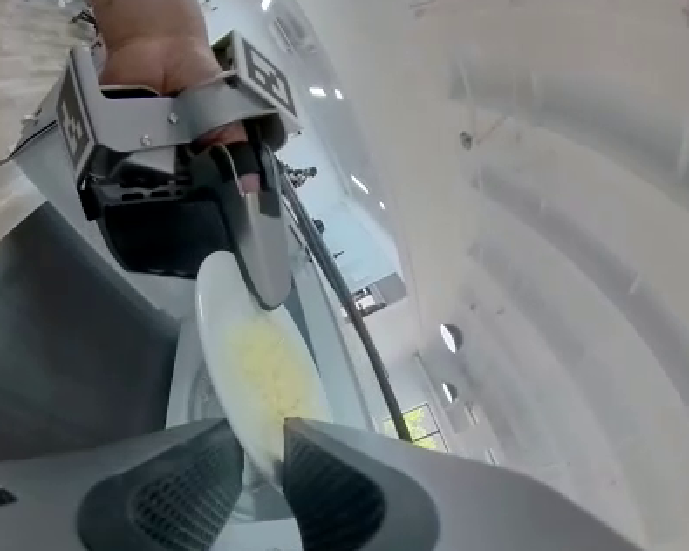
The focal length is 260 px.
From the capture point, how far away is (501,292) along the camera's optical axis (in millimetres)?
4872

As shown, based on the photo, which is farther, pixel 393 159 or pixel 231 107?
pixel 393 159

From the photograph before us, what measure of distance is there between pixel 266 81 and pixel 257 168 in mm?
57

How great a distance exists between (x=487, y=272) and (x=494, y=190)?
1646mm

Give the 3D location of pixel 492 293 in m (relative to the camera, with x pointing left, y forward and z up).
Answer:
(-2.883, 5.128, -0.316)

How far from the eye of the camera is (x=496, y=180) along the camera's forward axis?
12.792 feet

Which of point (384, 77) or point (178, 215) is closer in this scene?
point (178, 215)

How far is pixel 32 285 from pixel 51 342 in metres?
0.07

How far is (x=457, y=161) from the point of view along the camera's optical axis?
4.21 metres

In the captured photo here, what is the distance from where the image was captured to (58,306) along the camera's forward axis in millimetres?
182

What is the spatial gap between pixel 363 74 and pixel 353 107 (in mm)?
457

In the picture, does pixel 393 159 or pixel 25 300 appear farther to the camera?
pixel 393 159

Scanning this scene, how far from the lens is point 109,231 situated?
0.11 m

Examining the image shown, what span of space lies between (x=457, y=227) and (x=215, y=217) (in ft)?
17.89

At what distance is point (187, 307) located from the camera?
34.6 centimetres

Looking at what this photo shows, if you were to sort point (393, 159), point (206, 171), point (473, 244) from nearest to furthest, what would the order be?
point (206, 171)
point (393, 159)
point (473, 244)

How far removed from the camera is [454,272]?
5.71m

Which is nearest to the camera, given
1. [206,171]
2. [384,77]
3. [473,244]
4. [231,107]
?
[231,107]

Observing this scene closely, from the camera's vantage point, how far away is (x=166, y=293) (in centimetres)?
32.2

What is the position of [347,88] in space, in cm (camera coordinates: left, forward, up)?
(-17.9, 321.2, 246.4)

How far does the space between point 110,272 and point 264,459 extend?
35.1 centimetres

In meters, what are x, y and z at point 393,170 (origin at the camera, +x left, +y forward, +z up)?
(-0.797, 4.099, 1.609)

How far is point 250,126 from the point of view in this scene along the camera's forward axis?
14.8 cm
